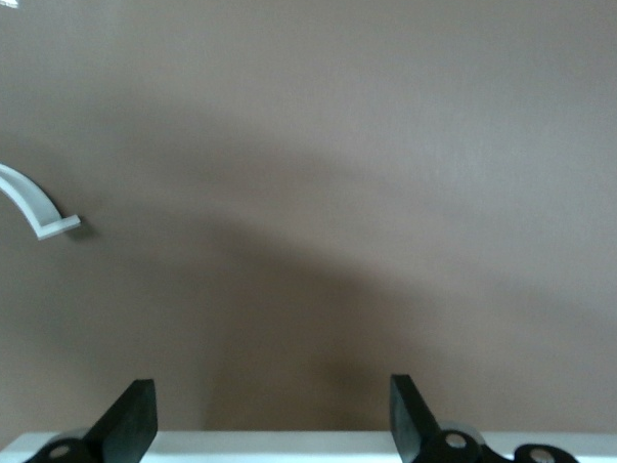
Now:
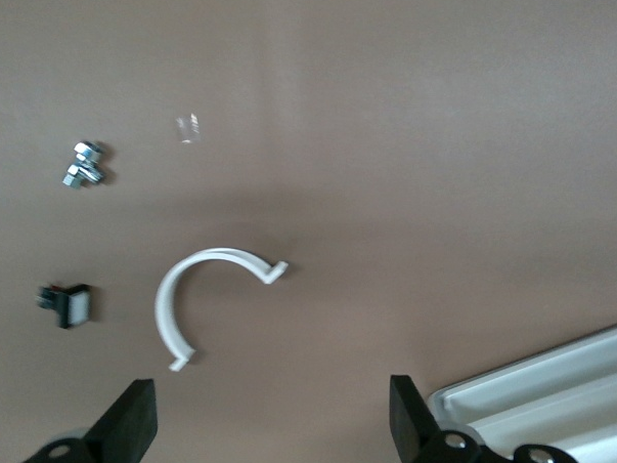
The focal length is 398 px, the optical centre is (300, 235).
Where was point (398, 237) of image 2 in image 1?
[232, 247]
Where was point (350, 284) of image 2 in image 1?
[154, 279]
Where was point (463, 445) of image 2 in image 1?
on the gripper
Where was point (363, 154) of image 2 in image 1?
[228, 124]
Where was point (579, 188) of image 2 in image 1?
[461, 280]
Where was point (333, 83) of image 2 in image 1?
[223, 12]
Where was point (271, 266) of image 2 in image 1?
[59, 217]
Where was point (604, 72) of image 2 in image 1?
[543, 156]
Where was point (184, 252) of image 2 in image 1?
out of view
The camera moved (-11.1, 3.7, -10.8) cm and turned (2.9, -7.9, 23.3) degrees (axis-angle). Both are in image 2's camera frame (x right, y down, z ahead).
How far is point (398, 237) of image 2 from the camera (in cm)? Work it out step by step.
Same point in image 1: (232, 247)
Lens distortion: small
With the camera's turn undone = (232, 247) rotated by (-2.9, 7.9, -23.3) degrees = (300, 281)
Parallax in x = 300 − 398 = -98 px
Pixels from centre = 300 − 300 = 0 px
Depth = (focal length × move right − pixels from centre × move ahead) / parallax = (398 × (-11.1) − 0 × (-10.8)) / (-98) = (-4417.8 − 0) / (-98) = -4417.8 / (-98) = 45.1 cm
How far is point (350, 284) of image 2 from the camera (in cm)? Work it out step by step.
Same point in image 1: (154, 279)
Lens distortion: small
With the camera's turn undone = (154, 279) rotated by (-2.9, 7.9, -23.3) degrees = (243, 339)
Parallax in x = 243 − 350 = -107 px
Pixels from centre = 243 − 300 = -57 px
Depth = (focal length × move right − pixels from centre × move ahead) / parallax = (398 × (-11.1) − (-57) × (-10.8)) / (-107) = (-4417.8 − 615.6) / (-107) = -5033.4 / (-107) = 47.0 cm
